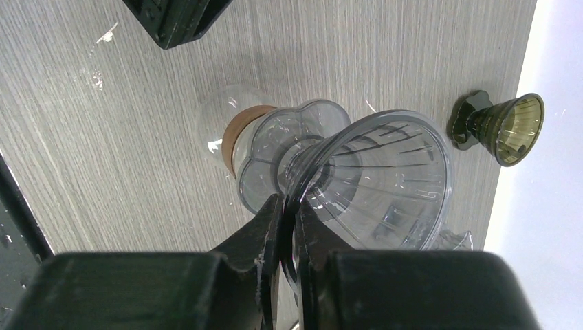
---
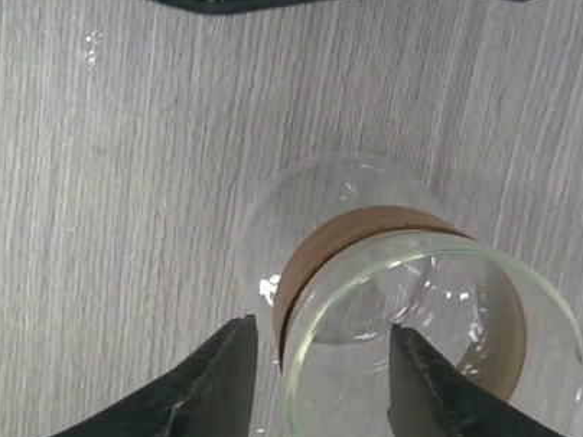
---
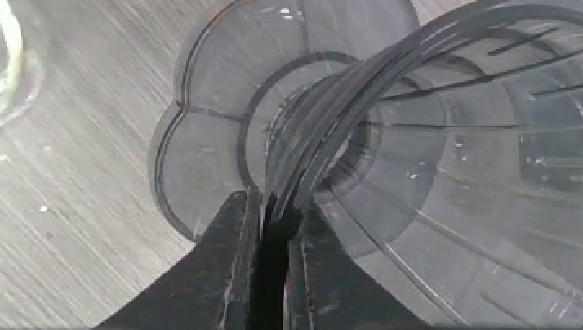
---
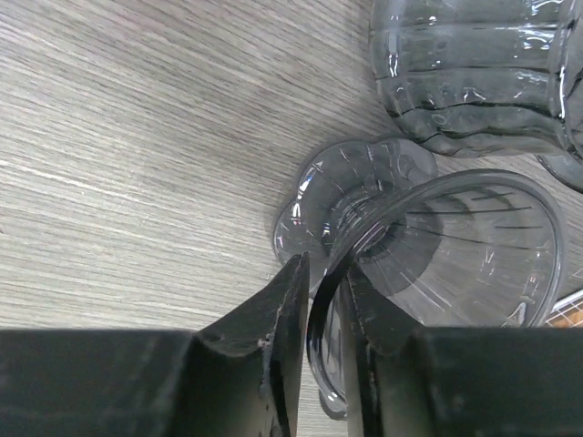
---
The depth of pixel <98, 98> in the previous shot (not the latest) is 15.0 inches.
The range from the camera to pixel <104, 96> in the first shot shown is 10.1 inches.
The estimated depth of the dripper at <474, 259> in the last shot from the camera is 6.6 inches.
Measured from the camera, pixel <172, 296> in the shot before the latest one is 3.5 inches away.
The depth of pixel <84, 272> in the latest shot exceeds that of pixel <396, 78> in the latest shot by 1.4 inches.
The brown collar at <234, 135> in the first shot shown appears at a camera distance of 9.1 inches.
